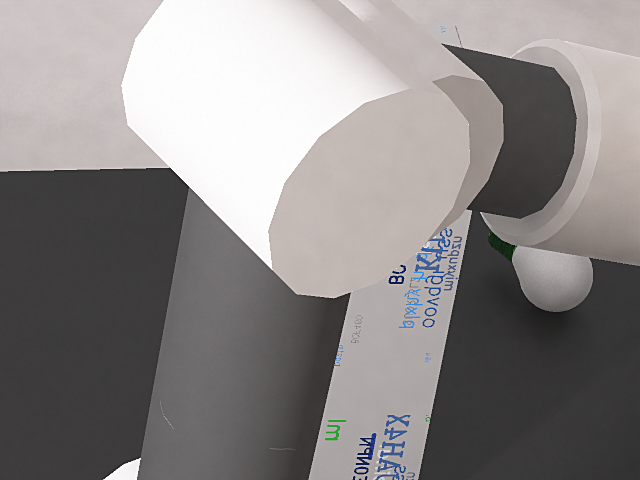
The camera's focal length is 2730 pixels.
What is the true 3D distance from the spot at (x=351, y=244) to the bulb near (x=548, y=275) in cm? 49.3
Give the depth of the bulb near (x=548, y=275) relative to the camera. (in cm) 121.5
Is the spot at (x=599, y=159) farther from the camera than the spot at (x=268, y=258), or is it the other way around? spot at (x=599, y=159)
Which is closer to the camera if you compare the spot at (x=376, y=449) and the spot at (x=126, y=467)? spot at (x=126, y=467)
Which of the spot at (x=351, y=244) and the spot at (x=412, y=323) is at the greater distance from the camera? spot at (x=412, y=323)
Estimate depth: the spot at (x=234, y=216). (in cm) 72.3
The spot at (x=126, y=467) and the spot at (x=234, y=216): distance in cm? 15.0
